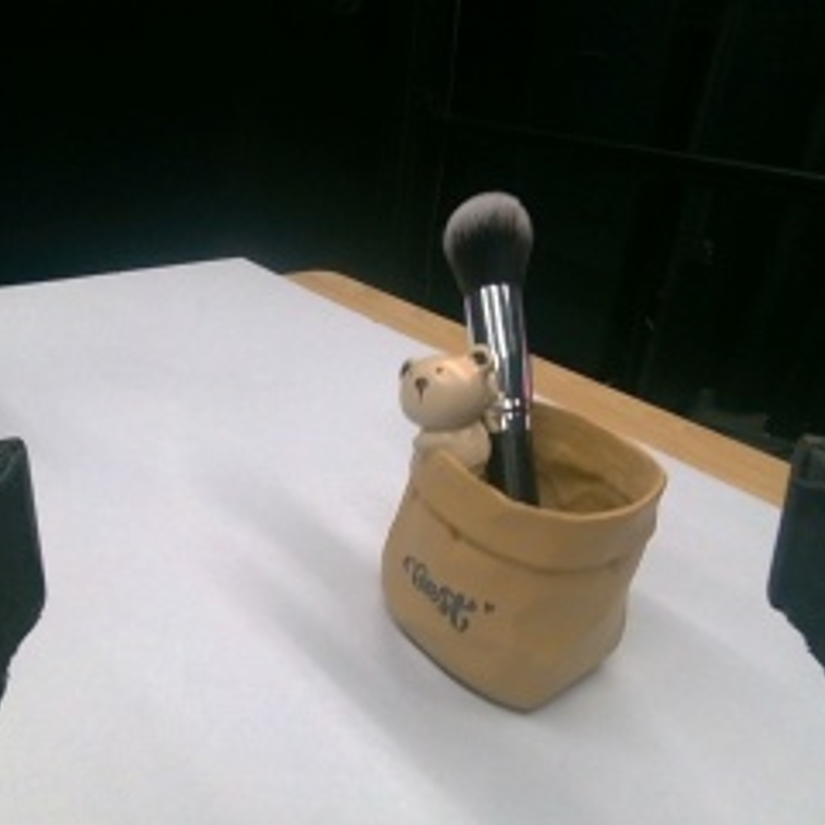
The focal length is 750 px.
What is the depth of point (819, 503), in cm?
7.8
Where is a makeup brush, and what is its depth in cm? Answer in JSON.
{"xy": [489, 232], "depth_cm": 25.9}
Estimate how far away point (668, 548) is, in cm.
33.1
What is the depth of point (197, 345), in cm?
50.7
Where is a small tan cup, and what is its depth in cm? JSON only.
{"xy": [507, 572], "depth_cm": 22.0}
